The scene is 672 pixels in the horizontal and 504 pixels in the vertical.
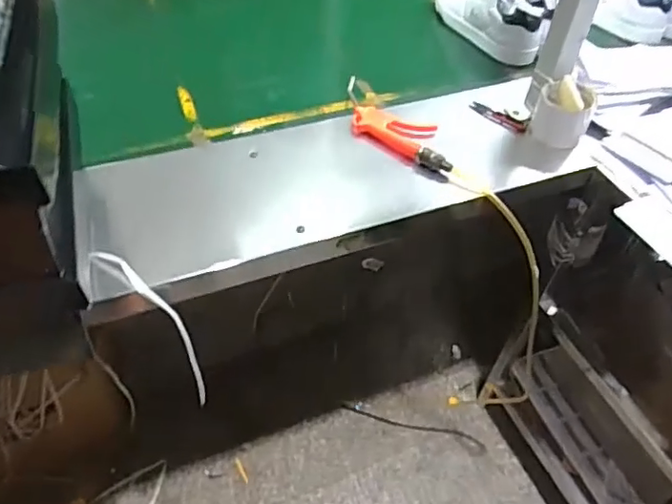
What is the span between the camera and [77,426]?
1.166m

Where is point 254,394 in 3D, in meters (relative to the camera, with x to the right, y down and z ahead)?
(-0.193, 0.338, 1.351)

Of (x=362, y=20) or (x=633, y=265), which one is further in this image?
(x=362, y=20)

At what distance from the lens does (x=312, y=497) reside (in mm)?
1194

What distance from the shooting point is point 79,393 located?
3.834 ft

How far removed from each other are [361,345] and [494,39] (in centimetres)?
79.6

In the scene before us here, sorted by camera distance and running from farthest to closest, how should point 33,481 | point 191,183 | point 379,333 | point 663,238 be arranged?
point 379,333 > point 33,481 > point 191,183 > point 663,238

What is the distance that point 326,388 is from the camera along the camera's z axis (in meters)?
1.399

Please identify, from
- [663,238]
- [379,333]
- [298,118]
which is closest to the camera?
[663,238]

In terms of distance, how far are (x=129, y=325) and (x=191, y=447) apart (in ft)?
0.990

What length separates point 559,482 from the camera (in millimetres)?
1148

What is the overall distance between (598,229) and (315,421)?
735 millimetres

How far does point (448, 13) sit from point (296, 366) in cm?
87.4

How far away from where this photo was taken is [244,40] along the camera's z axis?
1184 mm

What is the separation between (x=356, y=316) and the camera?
152.7 cm

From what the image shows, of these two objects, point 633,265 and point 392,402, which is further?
point 392,402

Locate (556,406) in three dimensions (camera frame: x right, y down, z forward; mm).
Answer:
(476, 332, 1229)

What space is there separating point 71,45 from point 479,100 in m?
0.725

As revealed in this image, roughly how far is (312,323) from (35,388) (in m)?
0.682

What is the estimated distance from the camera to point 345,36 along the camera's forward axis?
1.233m

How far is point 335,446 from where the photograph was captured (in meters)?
1.266

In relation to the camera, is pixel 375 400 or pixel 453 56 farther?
pixel 375 400

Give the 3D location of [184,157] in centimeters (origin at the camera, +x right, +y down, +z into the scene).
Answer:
(-22.1, -13.7, 83.3)
